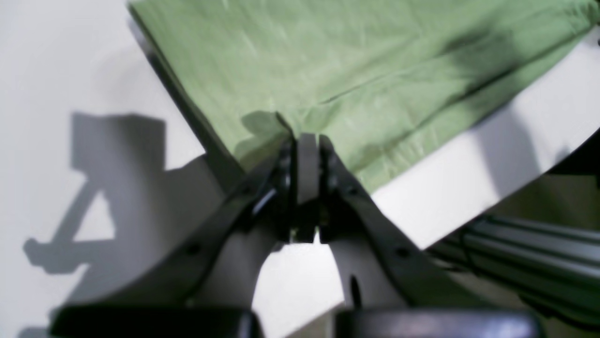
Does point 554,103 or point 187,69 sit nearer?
point 187,69

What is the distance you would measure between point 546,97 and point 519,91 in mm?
50

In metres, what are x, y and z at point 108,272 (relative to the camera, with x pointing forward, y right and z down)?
(0.152, -0.119, 0.061)

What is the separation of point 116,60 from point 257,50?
3.36 inches

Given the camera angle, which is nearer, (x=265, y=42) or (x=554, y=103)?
(x=265, y=42)

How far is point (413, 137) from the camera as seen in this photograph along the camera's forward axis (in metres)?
0.189

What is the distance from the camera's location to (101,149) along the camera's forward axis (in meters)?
0.151

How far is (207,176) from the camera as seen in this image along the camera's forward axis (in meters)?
0.167

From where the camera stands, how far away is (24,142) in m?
0.141

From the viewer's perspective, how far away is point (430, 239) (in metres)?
0.216

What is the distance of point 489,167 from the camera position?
23.3 cm

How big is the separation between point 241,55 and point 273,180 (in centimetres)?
10.9

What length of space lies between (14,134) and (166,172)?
0.081 m

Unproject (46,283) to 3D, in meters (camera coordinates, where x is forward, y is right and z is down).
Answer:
(0.144, -0.149, 0.064)

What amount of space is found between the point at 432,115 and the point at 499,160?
9.9cm

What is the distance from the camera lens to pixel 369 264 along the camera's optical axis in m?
0.065

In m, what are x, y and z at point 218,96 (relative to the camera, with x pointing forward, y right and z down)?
(0.160, -0.055, -0.047)

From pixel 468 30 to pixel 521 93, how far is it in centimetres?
8.7

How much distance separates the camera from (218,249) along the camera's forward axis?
62mm

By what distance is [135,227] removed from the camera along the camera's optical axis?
156 millimetres

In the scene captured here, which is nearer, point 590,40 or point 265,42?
point 265,42
